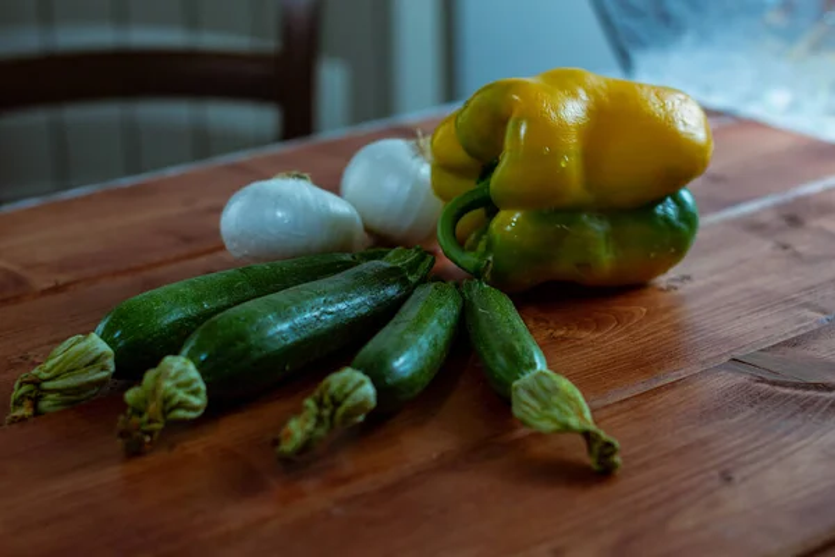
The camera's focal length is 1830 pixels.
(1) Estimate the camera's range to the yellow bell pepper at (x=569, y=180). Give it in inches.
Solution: 31.3 in
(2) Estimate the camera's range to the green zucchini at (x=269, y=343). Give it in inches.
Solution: 27.8 in
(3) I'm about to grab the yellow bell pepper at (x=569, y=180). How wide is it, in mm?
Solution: 95 mm
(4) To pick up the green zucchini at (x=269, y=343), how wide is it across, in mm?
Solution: 32 mm
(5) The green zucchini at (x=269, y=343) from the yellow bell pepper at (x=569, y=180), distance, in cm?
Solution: 16.6 cm
